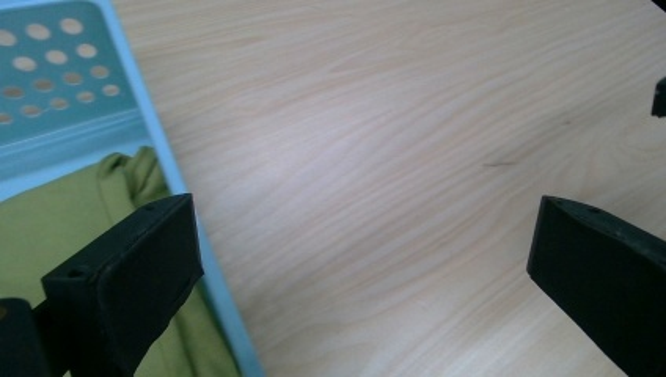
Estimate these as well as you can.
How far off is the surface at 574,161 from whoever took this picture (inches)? Roughly 11.2 in
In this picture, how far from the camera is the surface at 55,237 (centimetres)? Roughly 16.8 cm
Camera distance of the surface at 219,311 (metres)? Roughly 0.123 m
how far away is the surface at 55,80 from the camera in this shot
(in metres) Roughly 0.197 m
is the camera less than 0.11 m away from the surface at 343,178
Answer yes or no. No
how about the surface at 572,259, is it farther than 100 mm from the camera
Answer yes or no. No
